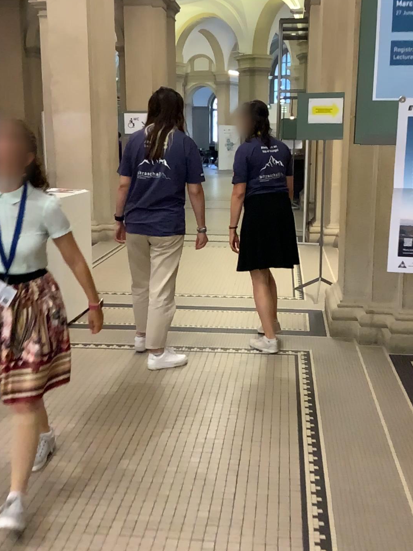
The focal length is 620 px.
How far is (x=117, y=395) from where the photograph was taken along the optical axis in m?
3.52

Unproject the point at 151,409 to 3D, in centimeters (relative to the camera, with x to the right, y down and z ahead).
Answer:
(-29, 71, 334)

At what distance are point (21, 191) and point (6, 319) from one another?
49cm

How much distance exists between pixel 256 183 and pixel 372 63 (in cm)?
264

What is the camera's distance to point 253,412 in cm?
328

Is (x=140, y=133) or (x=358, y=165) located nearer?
(x=140, y=133)

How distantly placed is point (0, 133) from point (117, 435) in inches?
60.9

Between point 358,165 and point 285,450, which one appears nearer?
point 285,450

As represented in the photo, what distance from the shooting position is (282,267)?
410cm

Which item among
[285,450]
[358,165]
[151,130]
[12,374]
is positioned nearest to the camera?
[12,374]

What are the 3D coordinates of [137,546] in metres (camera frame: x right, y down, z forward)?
(-0.24, 0.95, 2.25)

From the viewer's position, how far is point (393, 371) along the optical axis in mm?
3776

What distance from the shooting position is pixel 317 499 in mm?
2519

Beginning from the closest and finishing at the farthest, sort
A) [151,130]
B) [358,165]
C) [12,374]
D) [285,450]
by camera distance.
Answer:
[12,374] < [285,450] < [151,130] < [358,165]

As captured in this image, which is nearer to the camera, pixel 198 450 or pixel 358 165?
pixel 198 450

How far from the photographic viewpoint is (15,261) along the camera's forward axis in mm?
2355

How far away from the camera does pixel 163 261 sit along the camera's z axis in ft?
12.6

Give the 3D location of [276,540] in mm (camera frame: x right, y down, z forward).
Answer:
(252, 943, 2259)

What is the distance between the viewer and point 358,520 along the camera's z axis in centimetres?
238

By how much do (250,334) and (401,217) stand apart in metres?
3.10

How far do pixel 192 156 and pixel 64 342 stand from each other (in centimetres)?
161

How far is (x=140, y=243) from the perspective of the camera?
368 centimetres

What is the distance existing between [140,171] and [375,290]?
1.93 m
